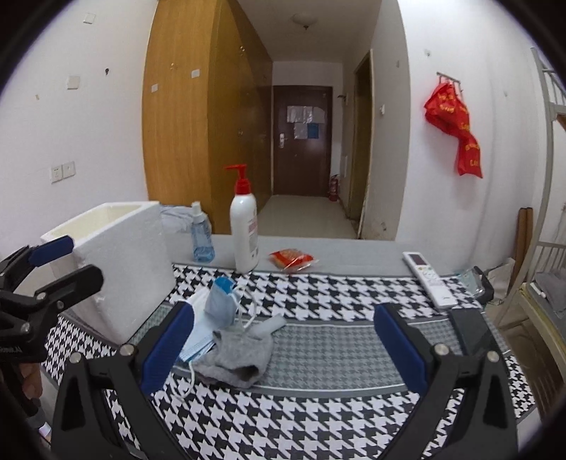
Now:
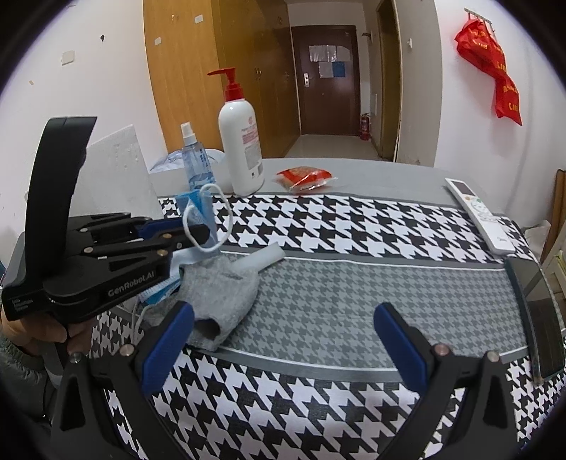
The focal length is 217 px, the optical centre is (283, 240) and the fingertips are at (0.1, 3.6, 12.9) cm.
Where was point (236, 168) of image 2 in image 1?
[241, 251]
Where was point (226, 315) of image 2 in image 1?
[261, 363]
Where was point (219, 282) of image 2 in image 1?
[248, 342]
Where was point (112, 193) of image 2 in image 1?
[142, 261]
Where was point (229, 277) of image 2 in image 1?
[254, 338]
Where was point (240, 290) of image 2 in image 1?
[264, 347]
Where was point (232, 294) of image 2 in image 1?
[261, 349]
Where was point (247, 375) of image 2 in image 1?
[274, 400]
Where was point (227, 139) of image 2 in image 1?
[237, 228]
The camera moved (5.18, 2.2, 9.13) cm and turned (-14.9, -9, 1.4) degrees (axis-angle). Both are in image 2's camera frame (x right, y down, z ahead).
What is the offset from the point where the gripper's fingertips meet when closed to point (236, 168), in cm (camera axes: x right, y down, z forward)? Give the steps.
In image 1: (241, 251)
Lens distortion: small
Corrected for the turn = (241, 251) rotated by (14.9, 9, -1.4) degrees = (275, 195)
Parallax in x = 275 - 236 = 39 px
Pixels from centre = 275 - 283 = -8 px
Depth = (focal length * move right - pixels from centre * move ahead) / parallax = (217 * 5.18 - (-8) * 9.13) / 39 = (1124.06 - (-73.04)) / 39 = 1197.1 / 39 = 30.7 cm
Right of the camera ≈ -6.9 cm
Down from the camera ≈ -10.8 cm
From the fingertips = (right, down, depth) - fingertips = (-6.9, -10.8, 30.7) - (0.1, 3.6, 12.9) = (-7.0, -14.4, 17.8) cm
Would closing now pinch that exact spot? no
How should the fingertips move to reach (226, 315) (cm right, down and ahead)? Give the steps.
In image 1: (261, 363)
Lens distortion: significant, but it mostly cancels in the depth
Corrected for the turn = (261, 363) rotated by (14.9, 9, -1.4) degrees = (298, 296)
Parallax in x = 298 - 226 = 72 px
Pixels from centre = 298 - 283 = 15 px
Depth = (focal length * move right - pixels from centre * move ahead) / parallax = (217 * 5.18 - 15 * 9.13) / 72 = (1124.06 - 136.95) / 72 = 987.11 / 72 = 13.7 cm
Right of the camera ≈ -3.8 cm
Down from the camera ≈ 5.0 cm
From the fingertips = (right, down, depth) - fingertips = (-3.8, 5.0, 13.7) - (0.1, 3.6, 12.9) = (-3.9, 1.4, 0.8) cm
Would closing now pinch that exact spot? maybe
